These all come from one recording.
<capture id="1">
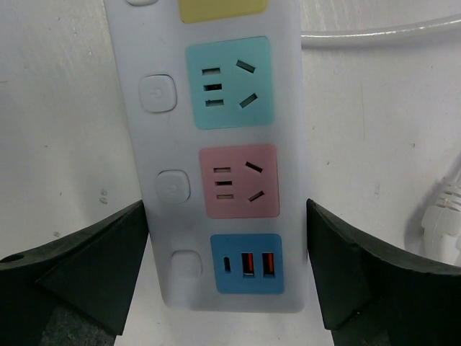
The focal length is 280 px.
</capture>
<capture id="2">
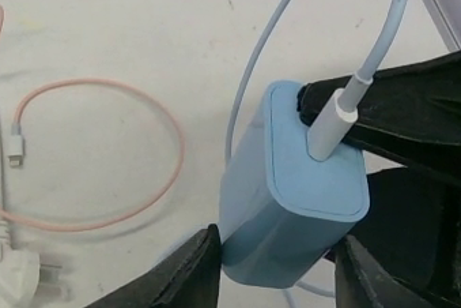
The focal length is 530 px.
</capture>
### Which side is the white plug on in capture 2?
left

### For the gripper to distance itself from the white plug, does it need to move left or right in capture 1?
left

